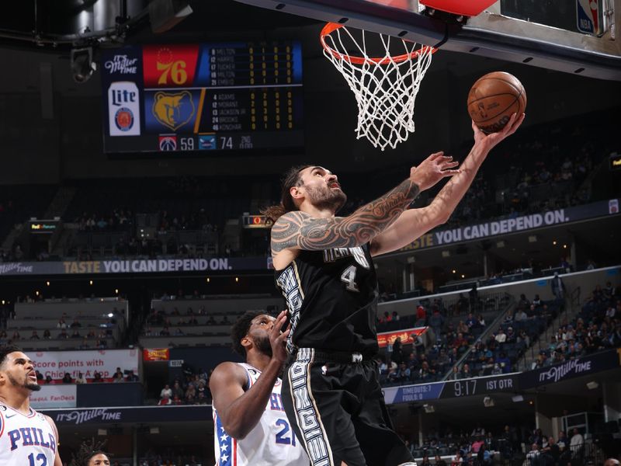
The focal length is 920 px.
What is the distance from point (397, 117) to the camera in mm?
7656

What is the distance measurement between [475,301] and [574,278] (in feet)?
10.5

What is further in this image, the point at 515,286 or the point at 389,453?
the point at 515,286

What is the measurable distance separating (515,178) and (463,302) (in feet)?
20.3

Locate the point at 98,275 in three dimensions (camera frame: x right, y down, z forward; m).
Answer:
(-8.12, 1.62, 35.41)

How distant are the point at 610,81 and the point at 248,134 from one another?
12848mm

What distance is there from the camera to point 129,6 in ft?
54.2

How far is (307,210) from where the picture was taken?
4590 mm

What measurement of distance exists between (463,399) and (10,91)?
23274 millimetres

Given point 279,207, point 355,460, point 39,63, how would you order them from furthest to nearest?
1. point 39,63
2. point 279,207
3. point 355,460

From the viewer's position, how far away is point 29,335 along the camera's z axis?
3159cm

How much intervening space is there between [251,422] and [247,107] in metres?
26.3

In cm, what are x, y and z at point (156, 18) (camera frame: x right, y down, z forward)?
(-169, -235, 1009)

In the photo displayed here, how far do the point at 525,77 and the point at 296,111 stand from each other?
34.3 ft

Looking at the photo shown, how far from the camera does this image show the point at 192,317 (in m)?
32.8

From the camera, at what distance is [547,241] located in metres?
31.8

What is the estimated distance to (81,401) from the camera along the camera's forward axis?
28156 millimetres

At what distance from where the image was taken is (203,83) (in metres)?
30.7

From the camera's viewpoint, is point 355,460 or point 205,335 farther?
point 205,335

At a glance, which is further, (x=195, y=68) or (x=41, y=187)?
(x=41, y=187)

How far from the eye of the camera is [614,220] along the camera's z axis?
29438 mm

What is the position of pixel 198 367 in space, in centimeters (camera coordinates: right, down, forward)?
(-368, 442, 3030)

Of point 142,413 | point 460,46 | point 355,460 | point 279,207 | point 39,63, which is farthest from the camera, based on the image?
point 39,63
